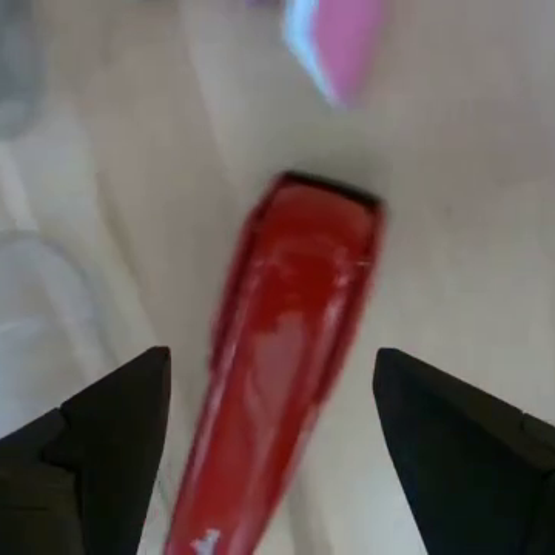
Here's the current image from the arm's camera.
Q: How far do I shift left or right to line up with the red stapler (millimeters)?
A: 8 to the right
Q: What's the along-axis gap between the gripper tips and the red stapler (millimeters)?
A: 29
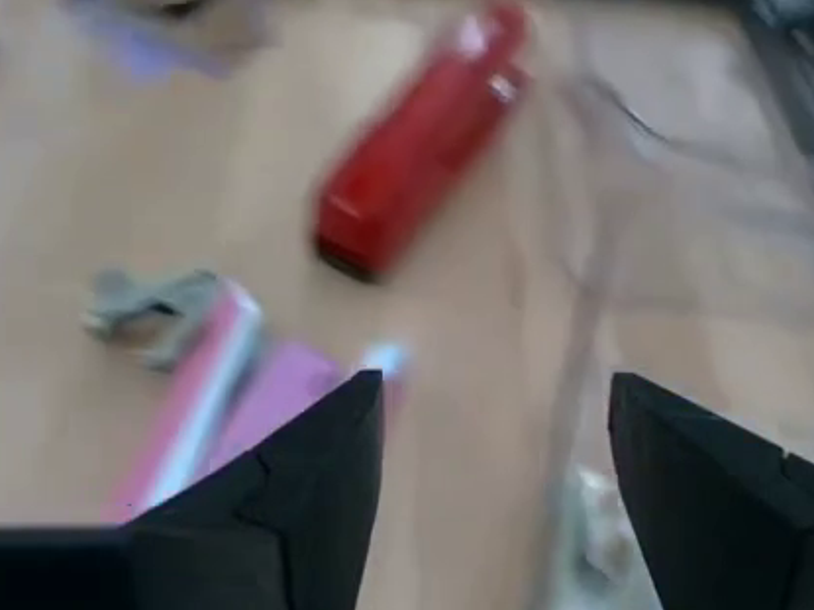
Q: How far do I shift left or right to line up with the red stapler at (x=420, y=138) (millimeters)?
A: 21 to the left
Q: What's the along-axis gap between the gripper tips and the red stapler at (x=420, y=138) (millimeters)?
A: 195
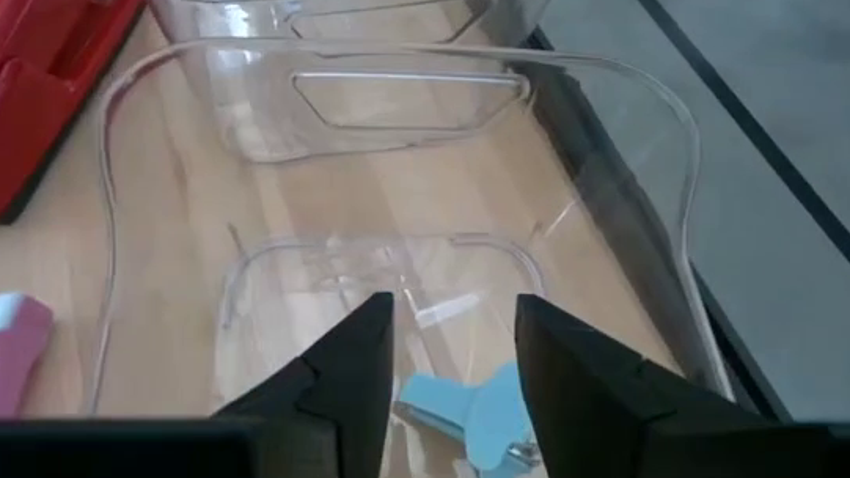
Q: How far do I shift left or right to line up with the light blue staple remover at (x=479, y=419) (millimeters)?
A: 12 to the right
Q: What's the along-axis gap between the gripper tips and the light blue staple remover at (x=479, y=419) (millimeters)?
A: 38
